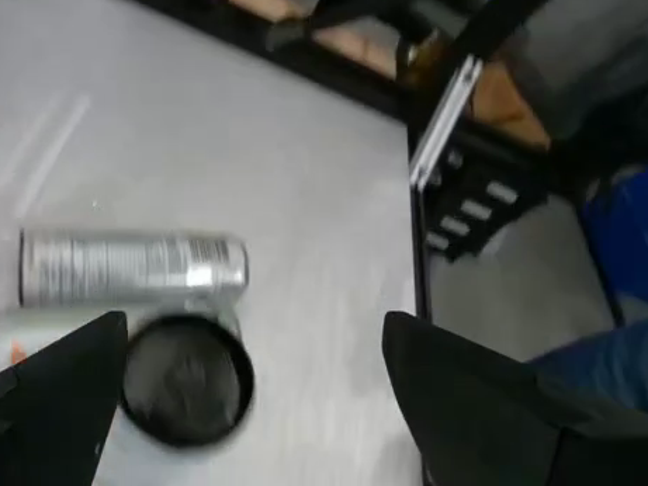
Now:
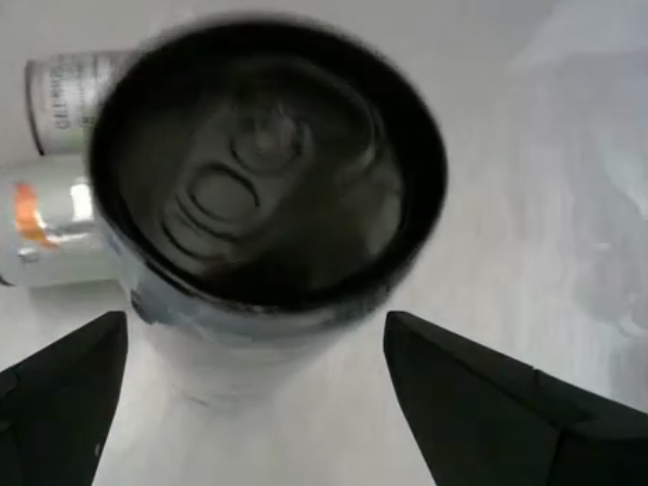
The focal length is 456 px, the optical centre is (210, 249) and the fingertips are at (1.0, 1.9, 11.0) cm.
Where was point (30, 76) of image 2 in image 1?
[23, 243]
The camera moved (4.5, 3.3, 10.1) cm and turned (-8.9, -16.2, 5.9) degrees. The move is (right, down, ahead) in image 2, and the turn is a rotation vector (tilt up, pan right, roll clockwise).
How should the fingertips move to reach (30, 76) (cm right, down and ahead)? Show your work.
Same point in image 1: (23, 243)
Lens distortion: small
With the camera's turn undone = (23, 243) rotated by (8.9, 16.2, -5.9) degrees = (157, 186)
Shift in x = 157 - 30 = 127 px
Pixels from centre = 157 - 210 = -53 px
Depth = (focal length · move right - pixels from centre · move ahead) / shift = (456 · 4.5 - (-53) · 10.1) / 127 = (2052 - (-535.3)) / 127 = 2587.3 / 127 = 20.4 cm
Right of the camera = (x - centre x) · depth / focal length = (30 - 210) · 20.4 / 456 = -8.1 cm
Down from the camera = (y - centre y) · depth / focal length = (76 - 249) · 20.4 / 456 = -7.7 cm
From the fingertips = (right, down, depth) - fingertips = (-8.1, -7.7, 20.4) - (1.0, 1.9, 11.0) = (-9.1, -9.6, 9.4) cm
If I closed now, would that point be between the fingertips? no
